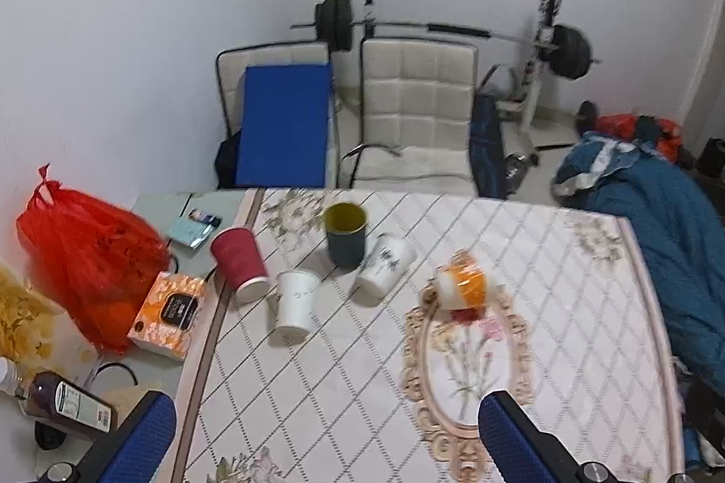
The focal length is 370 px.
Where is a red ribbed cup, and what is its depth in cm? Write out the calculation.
Pixel: (233, 249)
Opposite edges: (226, 229), (257, 299)
Size in pixels = √((257 − 226)² + (299 − 229)²) = 77 px
Actual size ≈ 12.8 cm
Depth = focal length × actual size ÷ size in pixels = 370 × 12.8 ÷ 77 = 61.5 cm
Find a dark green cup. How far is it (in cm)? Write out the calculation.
Pixel: (344, 219)
Opposite edges: (345, 202), (345, 269)
Size in pixels = 269 − 202 = 67 px
Actual size ≈ 11.1 cm
Depth = focal length × actual size ÷ size in pixels = 370 × 11.1 ÷ 67 = 61.3 cm
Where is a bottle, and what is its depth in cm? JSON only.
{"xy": [49, 398], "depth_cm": 37.1}
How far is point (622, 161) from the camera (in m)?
1.220
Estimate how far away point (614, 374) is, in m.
0.473
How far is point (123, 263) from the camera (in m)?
0.555
